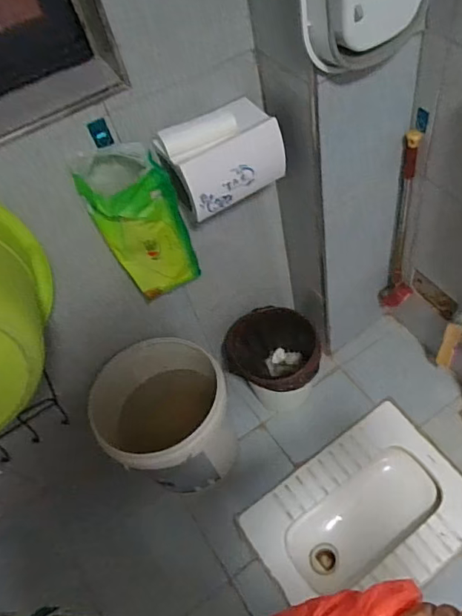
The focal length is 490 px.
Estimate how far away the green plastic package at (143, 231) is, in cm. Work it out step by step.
Opposite edges: (102, 148), (173, 290)
Physical span ≈ 31.2 cm
Apparent span = sqrt((173 - 102)^2 + (290 - 148)^2) = 159 px
Distance from the camera = focal length * physical span / apparent span = 490 * 31.2 / 159 = 96.2 cm
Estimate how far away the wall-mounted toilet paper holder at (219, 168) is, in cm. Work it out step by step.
Opposite edges: (174, 180), (280, 128)
Physical span ≈ 22.5 cm
Apparent span = sqrt((280 - 174)^2 + (180 - 128)^2) = 118 px
Distance from the camera = focal length * physical span / apparent span = 490 * 22.5 / 118 = 93.4 cm
